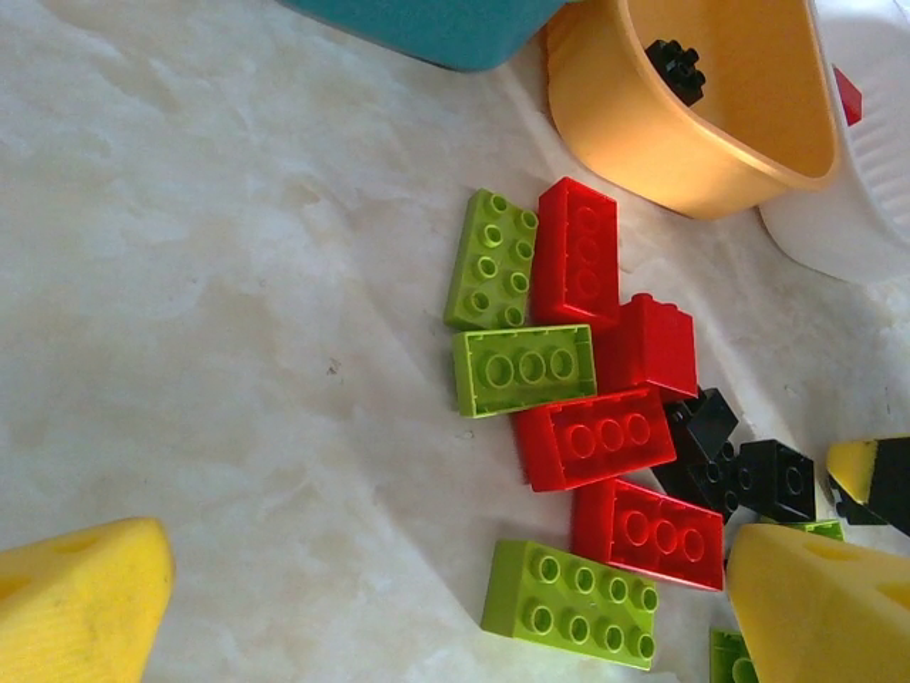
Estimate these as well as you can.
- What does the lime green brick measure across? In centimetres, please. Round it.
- 3 cm
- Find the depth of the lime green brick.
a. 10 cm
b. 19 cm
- b
